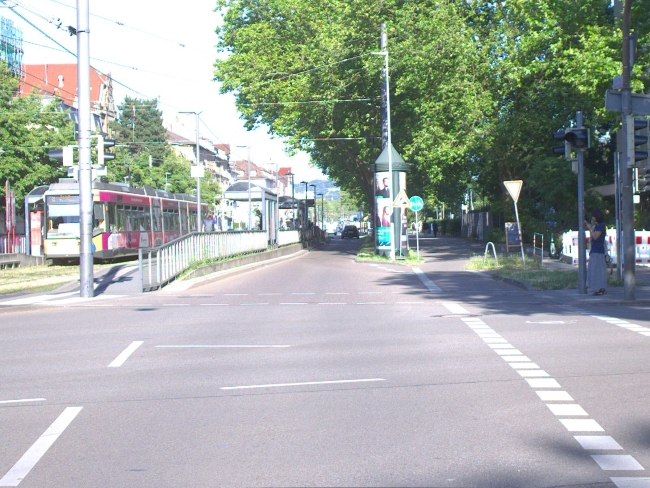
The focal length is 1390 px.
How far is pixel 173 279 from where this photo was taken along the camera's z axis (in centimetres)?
3151

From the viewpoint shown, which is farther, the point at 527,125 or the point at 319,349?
the point at 527,125

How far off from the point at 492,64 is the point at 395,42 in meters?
6.53

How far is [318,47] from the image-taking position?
242ft

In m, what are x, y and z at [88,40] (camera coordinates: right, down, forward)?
(-4.71, -4.04, 27.82)

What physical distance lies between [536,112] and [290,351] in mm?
51410

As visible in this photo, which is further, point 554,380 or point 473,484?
point 554,380

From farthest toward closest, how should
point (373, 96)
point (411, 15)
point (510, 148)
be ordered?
point (373, 96) > point (510, 148) > point (411, 15)

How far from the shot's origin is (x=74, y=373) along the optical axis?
12.9 m

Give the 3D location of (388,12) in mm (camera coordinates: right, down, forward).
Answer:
(3126, -11393, 68962)

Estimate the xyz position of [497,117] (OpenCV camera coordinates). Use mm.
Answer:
(8159, -5913, 65494)

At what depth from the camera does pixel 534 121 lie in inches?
2549

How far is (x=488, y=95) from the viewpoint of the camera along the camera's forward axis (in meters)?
65.8

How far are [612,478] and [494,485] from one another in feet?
2.50

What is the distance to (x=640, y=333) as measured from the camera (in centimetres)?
1657

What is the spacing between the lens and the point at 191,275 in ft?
112

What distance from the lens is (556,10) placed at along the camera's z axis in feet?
141

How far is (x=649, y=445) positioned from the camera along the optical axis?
890 centimetres

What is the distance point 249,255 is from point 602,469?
40334 millimetres

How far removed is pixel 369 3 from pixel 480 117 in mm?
9536

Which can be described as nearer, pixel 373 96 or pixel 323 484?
pixel 323 484

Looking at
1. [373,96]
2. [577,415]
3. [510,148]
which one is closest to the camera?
[577,415]

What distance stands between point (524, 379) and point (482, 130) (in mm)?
54526
